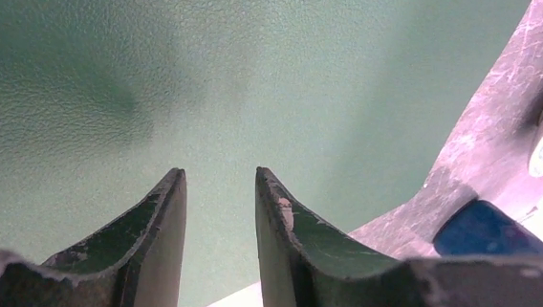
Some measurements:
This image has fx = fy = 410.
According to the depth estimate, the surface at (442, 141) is 32.7 centimetres from the camera.
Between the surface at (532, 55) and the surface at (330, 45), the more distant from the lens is the surface at (532, 55).
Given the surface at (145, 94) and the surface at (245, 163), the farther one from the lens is the surface at (245, 163).
